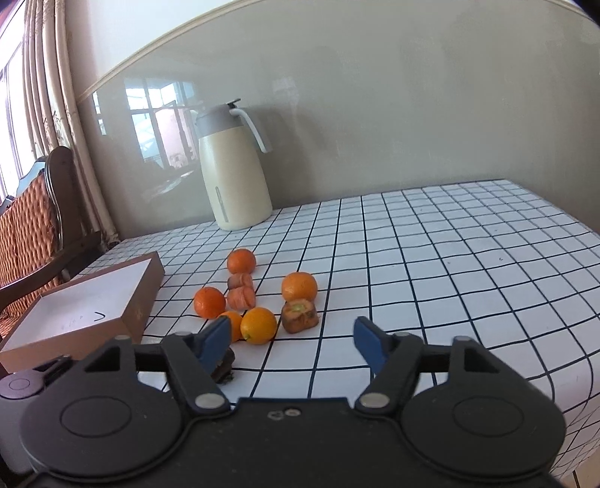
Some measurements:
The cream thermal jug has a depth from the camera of 21.5in.
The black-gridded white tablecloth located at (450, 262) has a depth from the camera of 11.9in.
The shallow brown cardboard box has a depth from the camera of 15.7in.
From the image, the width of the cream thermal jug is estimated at 5.0in.
